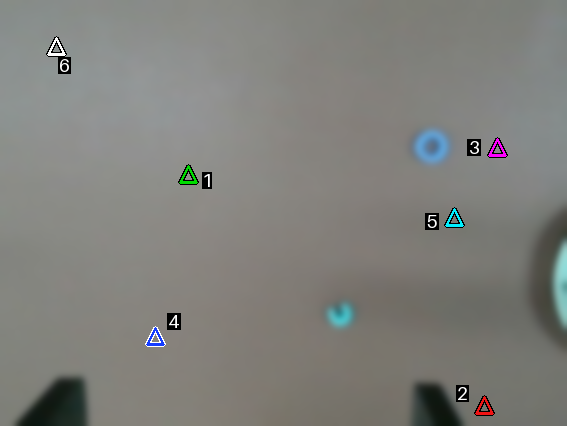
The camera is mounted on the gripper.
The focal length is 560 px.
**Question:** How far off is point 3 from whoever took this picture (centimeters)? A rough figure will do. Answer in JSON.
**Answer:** {"value_cm": 58}

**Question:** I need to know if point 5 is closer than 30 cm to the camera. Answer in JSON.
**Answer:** {"value": false}

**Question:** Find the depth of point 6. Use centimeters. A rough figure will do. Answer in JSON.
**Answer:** {"value_cm": 58}

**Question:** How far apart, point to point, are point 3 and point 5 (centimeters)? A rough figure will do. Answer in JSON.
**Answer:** {"value_cm": 9}

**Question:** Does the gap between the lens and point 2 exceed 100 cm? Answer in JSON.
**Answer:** {"value": false}

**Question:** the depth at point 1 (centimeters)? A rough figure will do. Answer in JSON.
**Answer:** {"value_cm": 59}

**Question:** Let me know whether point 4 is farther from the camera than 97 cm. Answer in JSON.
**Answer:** {"value": false}

